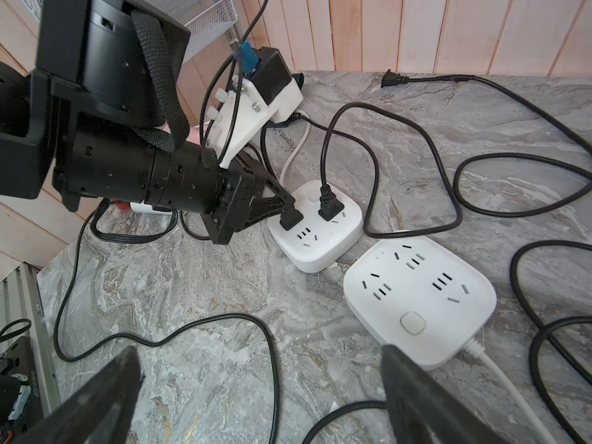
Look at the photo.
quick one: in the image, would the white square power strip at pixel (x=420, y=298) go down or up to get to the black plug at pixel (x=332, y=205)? up
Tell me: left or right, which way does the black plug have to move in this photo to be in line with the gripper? left
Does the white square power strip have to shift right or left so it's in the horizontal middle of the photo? left
